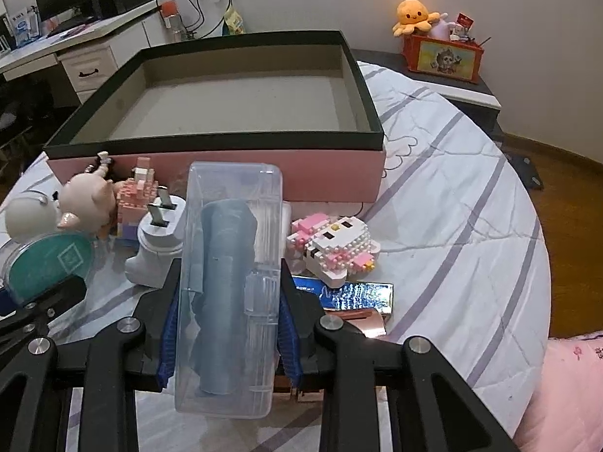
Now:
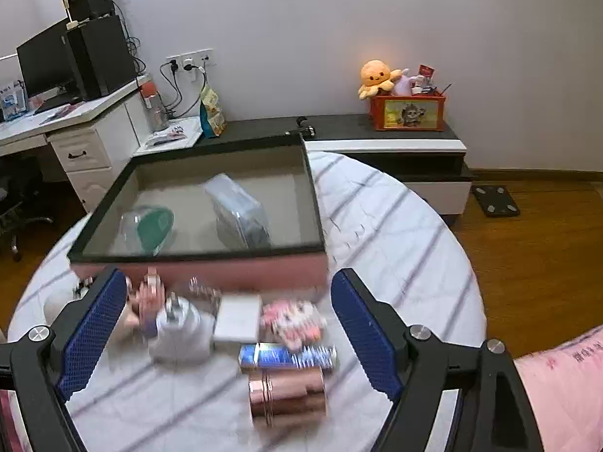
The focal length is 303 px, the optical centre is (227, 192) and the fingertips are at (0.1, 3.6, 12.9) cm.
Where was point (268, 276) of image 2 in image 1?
[299, 178]
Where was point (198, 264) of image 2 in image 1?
[205, 152]
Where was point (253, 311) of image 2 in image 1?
[279, 220]
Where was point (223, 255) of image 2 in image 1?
[239, 140]
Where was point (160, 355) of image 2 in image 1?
[142, 279]
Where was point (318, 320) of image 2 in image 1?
[370, 243]
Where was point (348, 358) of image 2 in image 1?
[409, 298]
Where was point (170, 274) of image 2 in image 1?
[167, 165]
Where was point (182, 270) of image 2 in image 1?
[183, 159]
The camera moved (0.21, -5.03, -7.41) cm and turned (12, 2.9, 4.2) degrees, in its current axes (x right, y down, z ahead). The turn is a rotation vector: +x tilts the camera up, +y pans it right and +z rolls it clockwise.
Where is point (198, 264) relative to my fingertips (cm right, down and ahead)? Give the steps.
In image 1: (205, 152)
Lens distortion: small
With the camera's turn undone = (205, 152) rotated by (-12, -2.9, -4.2) degrees = (189, 218)
Shift in y = 218 − 264 = -46 px
Pixels from centre = 218 − 192 = 26 px
Depth = (focal length × move down − pixels from centre × move ahead) / shift = (303 × (-5.03) − 26 × (-7.41)) / (-46) = (-1524.09 − (-192.66)) / (-46) = -1331.43 / (-46) = 28.9 cm
Right of the camera = (x − centre x) × depth / focal length = (198 − 227) × 28.9 / 303 = -2.8 cm
Down from the camera = (y − centre y) × depth / focal length = (264 − 192) × 28.9 / 303 = 6.9 cm
From the fingertips = (right, down, depth) − fingertips = (-2.8, 6.9, 28.9) − (0.1, 3.6, 12.9) = (-2.9, 3.3, 16.0) cm
Between the fingers? no
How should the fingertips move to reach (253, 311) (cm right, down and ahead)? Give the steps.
In image 1: (279, 220)
Lens distortion: too large to triangulate
Depth by eye ≈ 25.4 cm
Right of the camera ≈ 2.3 cm
Down from the camera ≈ 10.6 cm
From the fingertips = (right, down, depth) − fingertips = (2.3, 10.6, 25.4) − (0.1, 3.6, 12.9) = (2.2, 7.0, 12.5) cm
Between the fingers? no
